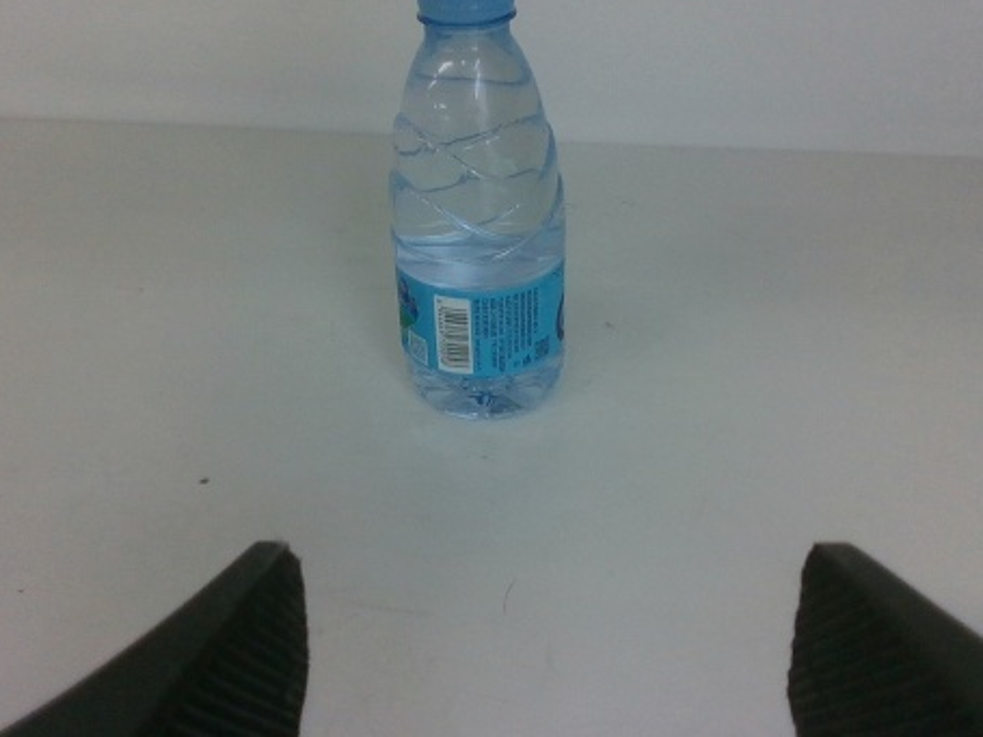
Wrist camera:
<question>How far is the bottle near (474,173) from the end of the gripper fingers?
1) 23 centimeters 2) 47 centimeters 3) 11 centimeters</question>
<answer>1</answer>
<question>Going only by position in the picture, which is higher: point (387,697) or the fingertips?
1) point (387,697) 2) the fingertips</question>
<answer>2</answer>
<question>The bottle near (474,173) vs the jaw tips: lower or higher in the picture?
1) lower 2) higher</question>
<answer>2</answer>
